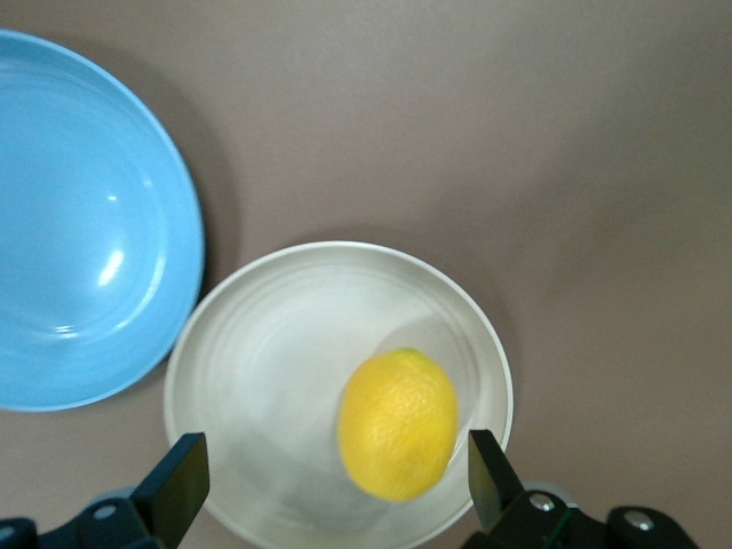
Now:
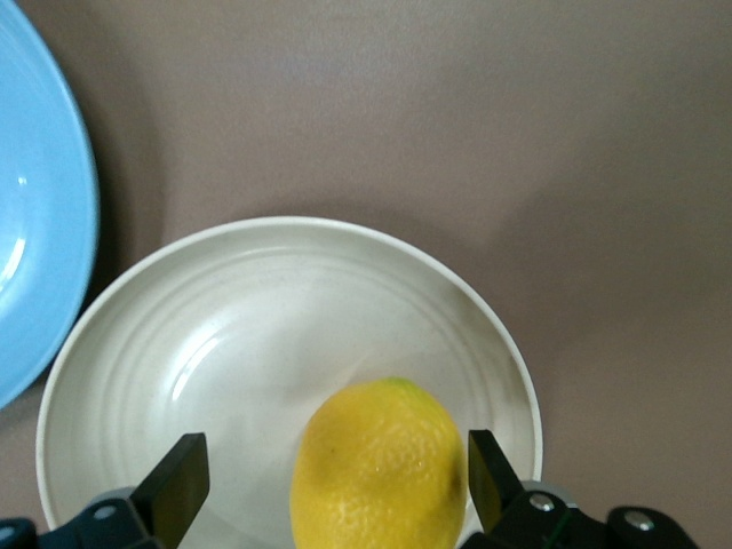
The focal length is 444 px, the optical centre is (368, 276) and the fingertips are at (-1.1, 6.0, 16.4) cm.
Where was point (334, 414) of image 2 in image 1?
[366, 373]
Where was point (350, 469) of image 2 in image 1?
[378, 406]
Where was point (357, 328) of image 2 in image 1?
[379, 315]
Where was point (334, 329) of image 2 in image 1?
[363, 315]
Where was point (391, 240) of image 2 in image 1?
[401, 255]
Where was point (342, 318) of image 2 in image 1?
[368, 307]
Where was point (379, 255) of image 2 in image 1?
[393, 264]
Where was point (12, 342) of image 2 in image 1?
[146, 331]
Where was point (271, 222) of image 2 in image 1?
[318, 245]
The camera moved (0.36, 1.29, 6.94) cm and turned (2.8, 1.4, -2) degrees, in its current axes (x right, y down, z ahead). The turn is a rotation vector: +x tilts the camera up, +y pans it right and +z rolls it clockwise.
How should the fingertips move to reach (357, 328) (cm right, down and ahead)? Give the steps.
Same point in image 1: (379, 315)
Lens distortion: small
With the camera's turn undone = (379, 315) rotated by (-2.8, -1.4, 2) degrees = (366, 337)
Parallax in x = 366 - 357 = 9 px, too small to triangulate
Estimated depth ~ 17.4 cm
Right of the camera = (x - centre x) * depth / focal length = (357 - 368) * 17.4 / 444 = -0.4 cm
Down from the camera = (y - centre y) * depth / focal length = (328 - 276) * 17.4 / 444 = 2.0 cm
From the fingertips = (right, down, depth) - fingertips = (-0.4, 2.0, 17.4) - (-1.1, 6.0, 16.4) = (0.7, -4.0, 1.0) cm
Would the fingertips close on that exact spot? no
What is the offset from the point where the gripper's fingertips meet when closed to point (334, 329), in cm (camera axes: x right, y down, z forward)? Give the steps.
Same point in image 1: (363, 315)
Lens distortion: small
With the camera's turn undone = (363, 315) rotated by (-2.8, -1.4, 2) degrees = (350, 337)
Parallax in x = 350 - 334 = 16 px
Pixels from centre = 350 - 368 = -18 px
Depth = (focal length * move right - pixels from centre * move ahead) / parallax = (444 * 0.36 - (-18) * 6.94) / 16 = (159.84 - (-124.92)) / 16 = 284.76 / 16 = 17.8 cm
Right of the camera = (x - centre x) * depth / focal length = (334 - 368) * 17.8 / 444 = -1.4 cm
Down from the camera = (y - centre y) * depth / focal length = (329 - 276) * 17.8 / 444 = 2.1 cm
From the fingertips = (right, down, depth) - fingertips = (-1.4, 2.1, 17.8) - (-1.1, 6.0, 16.4) = (-0.3, -3.9, 1.4) cm
Would the fingertips close on that exact spot? no
